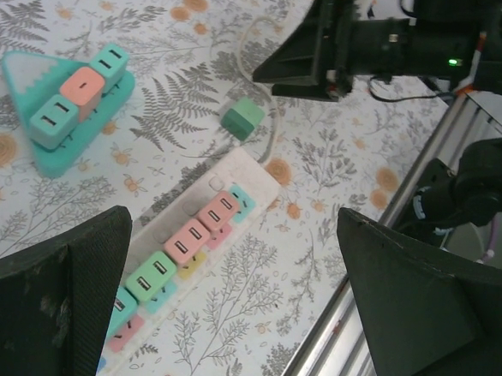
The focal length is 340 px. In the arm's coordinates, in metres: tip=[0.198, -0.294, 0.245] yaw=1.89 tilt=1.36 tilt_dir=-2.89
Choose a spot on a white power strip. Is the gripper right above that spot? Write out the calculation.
White power strip: pixel (237, 170)
Going straight down, the gripper lands at: (170, 284)
Gap right in the image ~ 0.066 m
Gap up in the image ~ 0.133 m
Image right, in the arm's axes = (cos(yaw), sin(yaw)) = (cos(1.89), sin(1.89)) = (-0.314, 0.949)
Image up, in the arm's axes = (-sin(yaw), cos(yaw)) = (-0.949, -0.314)
Move = gap right * image right + gap up * image up = 0.066 * (-0.314, 0.949) + 0.133 * (-0.949, -0.314) = (-0.147, 0.021) m
New position = tip + move = (0.198, -0.294) + (-0.147, 0.021) = (0.051, -0.273) m
Distance to move = sqrt((-0.147)**2 + 0.021**2) = 0.148 m
Lined up (within 0.02 m)? 0.148 >= 0.02, so no
